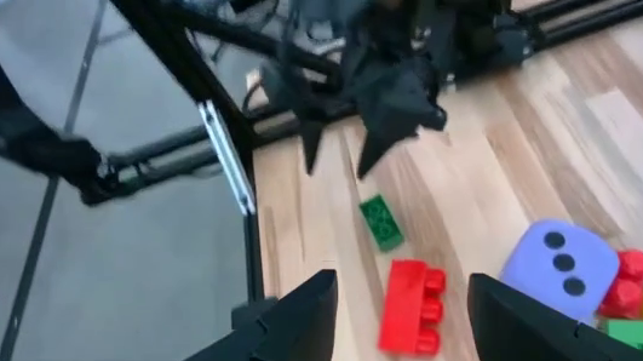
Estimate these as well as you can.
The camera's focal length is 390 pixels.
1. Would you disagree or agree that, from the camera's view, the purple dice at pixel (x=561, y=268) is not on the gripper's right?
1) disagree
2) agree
1
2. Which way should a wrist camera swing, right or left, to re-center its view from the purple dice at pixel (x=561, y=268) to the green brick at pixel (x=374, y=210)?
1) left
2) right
1
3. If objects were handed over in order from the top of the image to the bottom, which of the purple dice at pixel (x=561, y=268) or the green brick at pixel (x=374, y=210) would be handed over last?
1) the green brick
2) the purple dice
2
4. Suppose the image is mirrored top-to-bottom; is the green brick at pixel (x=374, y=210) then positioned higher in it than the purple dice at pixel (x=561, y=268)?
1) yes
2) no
2
